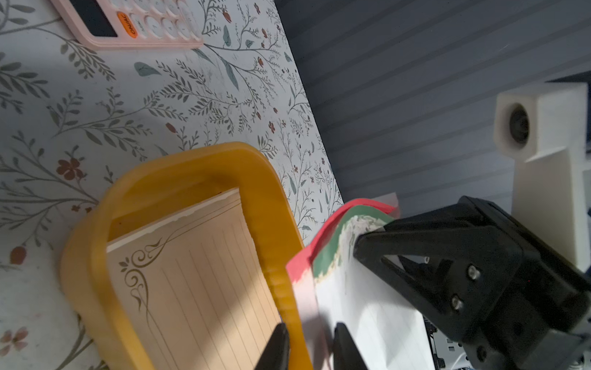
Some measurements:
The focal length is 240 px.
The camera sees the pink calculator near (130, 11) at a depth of 8.1 inches.
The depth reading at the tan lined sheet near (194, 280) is 7.5 inches.
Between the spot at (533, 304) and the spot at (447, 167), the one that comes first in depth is the spot at (533, 304).
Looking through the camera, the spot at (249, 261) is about 9.6 inches away.
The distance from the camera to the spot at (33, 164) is 5.7 inches.
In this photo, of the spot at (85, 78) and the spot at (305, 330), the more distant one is the spot at (85, 78).
